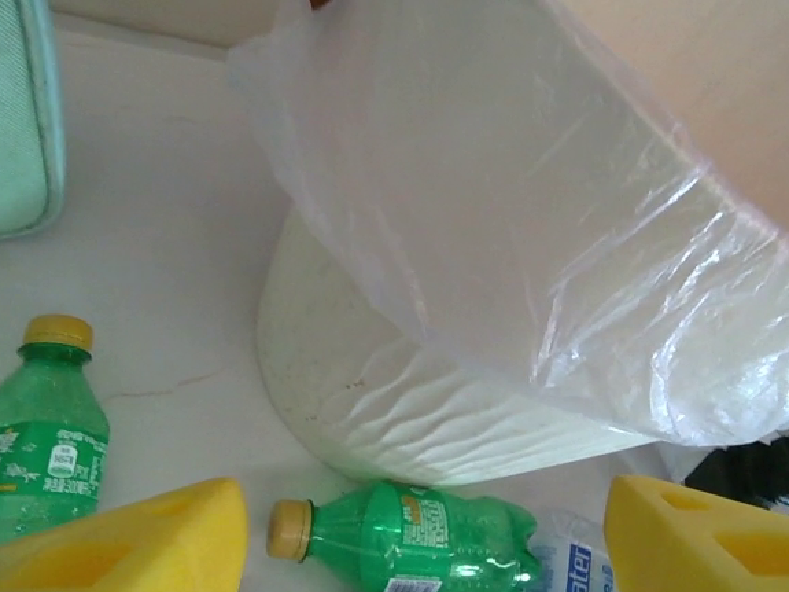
Operator: In this picture, how far from the camera is the yellow cap? In cm, please. Format: JSON
Robot: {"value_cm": 27.9}
Operator: Confirm or deny: the yellow cap is wider than 1 centimetre. Format: JSON
Robot: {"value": true}
